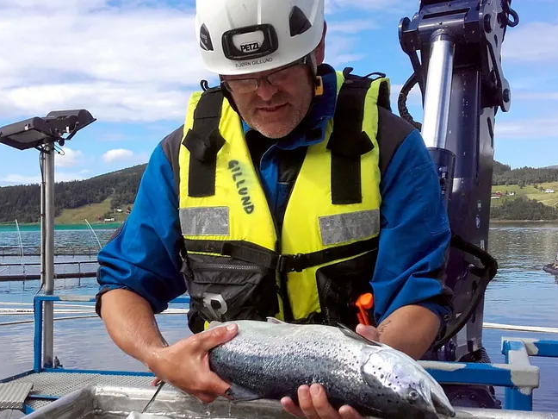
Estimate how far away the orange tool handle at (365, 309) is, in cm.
227.1
